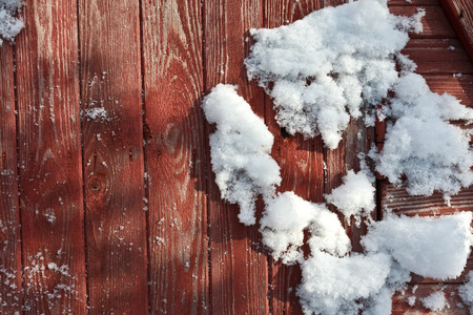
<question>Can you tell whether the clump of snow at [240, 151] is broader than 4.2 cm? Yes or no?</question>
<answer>Yes.</answer>
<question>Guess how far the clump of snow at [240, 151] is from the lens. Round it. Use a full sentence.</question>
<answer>Looking through the camera, the clump of snow at [240, 151] is about 87 cm away.</answer>
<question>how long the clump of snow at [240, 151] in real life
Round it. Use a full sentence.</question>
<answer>Measured along its longest side, the clump of snow at [240, 151] is about 20 cm.</answer>
